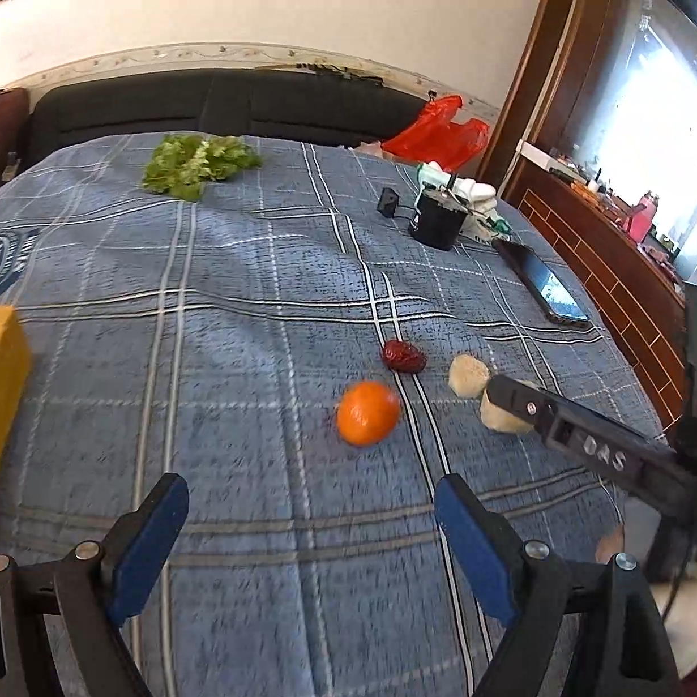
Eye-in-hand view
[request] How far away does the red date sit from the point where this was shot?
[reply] About 0.219 metres.
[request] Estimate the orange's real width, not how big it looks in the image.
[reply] About 0.031 metres.
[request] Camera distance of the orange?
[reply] About 0.172 metres.
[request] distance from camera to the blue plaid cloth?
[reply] About 0.227 metres.
